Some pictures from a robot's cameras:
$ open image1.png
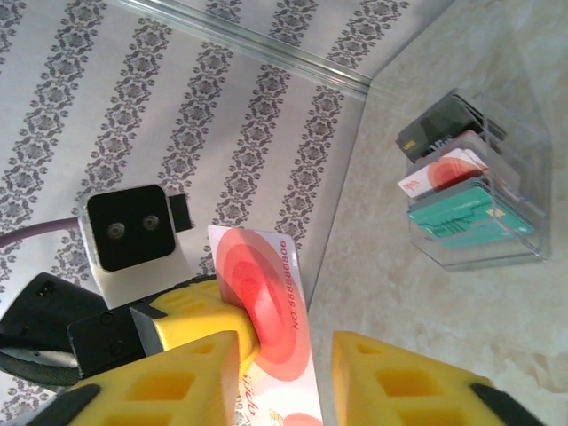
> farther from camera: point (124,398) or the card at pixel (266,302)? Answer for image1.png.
the card at pixel (266,302)
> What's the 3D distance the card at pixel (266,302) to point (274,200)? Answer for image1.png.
0.659 m
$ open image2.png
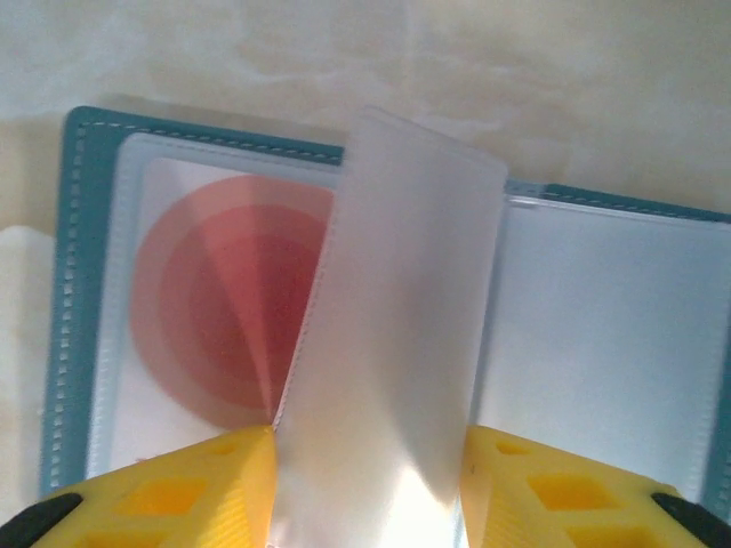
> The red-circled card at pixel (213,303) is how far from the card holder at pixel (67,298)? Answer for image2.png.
0.033 m
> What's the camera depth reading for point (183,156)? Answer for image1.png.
0.734 m
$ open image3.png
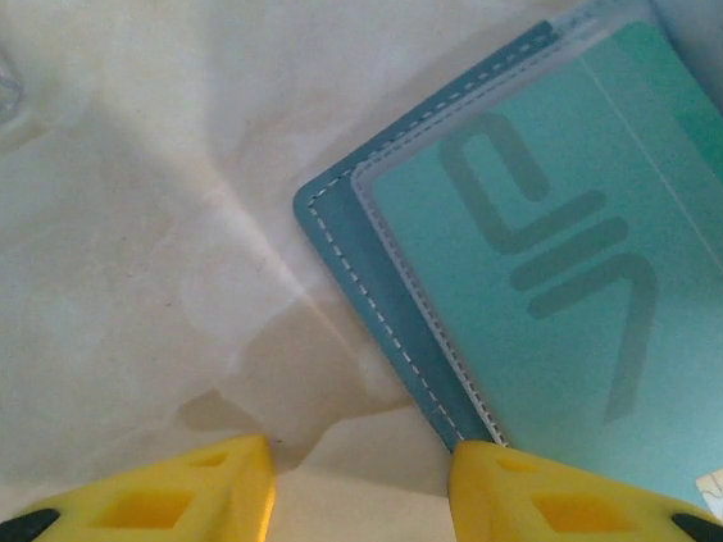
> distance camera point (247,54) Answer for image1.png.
0.766 m
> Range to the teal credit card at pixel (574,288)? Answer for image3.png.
0.085 m
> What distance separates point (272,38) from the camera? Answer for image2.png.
0.098 m
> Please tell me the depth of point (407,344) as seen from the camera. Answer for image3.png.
0.093 m
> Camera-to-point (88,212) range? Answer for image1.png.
0.174 m
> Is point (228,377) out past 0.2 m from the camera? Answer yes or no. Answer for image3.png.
no
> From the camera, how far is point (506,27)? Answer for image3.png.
0.111 m
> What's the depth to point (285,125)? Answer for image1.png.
0.780 m
